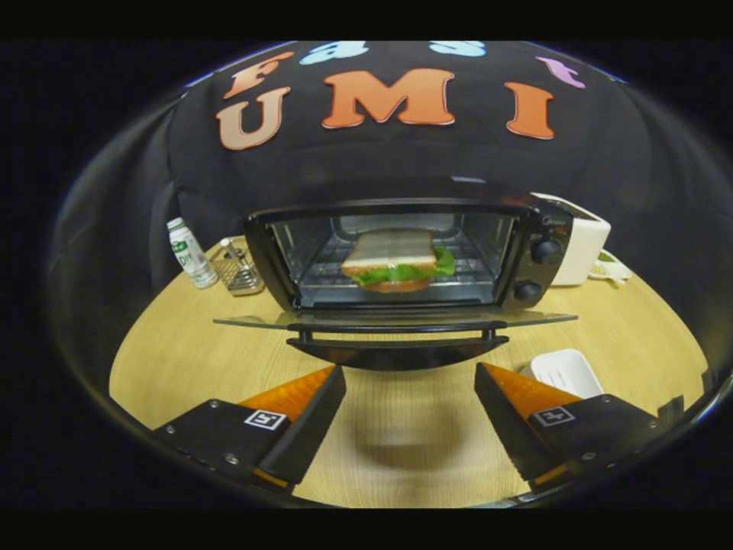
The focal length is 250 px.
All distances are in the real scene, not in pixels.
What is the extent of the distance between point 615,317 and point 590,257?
14.0 centimetres

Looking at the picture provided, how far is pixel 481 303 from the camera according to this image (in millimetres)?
307

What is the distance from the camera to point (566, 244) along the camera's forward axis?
0.211 meters

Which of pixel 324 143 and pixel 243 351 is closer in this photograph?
pixel 243 351

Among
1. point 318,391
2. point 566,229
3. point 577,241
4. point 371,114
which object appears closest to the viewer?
point 318,391

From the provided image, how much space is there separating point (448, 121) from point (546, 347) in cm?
64.0

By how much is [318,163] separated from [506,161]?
538 millimetres

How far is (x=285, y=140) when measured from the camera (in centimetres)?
60.2

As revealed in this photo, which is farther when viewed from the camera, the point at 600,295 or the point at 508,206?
the point at 600,295

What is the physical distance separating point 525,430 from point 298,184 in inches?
31.45

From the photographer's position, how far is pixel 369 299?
343mm

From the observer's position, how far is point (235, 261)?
15.96 inches

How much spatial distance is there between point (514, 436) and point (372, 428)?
18.7cm

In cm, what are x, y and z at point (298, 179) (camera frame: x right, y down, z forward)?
(-21.6, -33.0, 69.5)

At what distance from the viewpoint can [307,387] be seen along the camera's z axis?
0.118 meters

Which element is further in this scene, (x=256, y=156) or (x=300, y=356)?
(x=256, y=156)

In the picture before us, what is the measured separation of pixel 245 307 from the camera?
41.9 centimetres

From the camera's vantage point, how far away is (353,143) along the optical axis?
601 mm

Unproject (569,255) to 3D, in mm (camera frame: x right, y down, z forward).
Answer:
(317, -41, 300)

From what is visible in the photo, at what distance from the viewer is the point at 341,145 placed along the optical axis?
1.995 ft

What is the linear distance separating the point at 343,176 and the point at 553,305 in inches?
25.42

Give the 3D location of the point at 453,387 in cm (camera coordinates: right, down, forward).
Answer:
(9.2, 14.5, 23.9)

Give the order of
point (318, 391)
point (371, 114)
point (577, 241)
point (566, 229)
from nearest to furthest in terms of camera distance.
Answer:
point (318, 391) < point (566, 229) < point (577, 241) < point (371, 114)
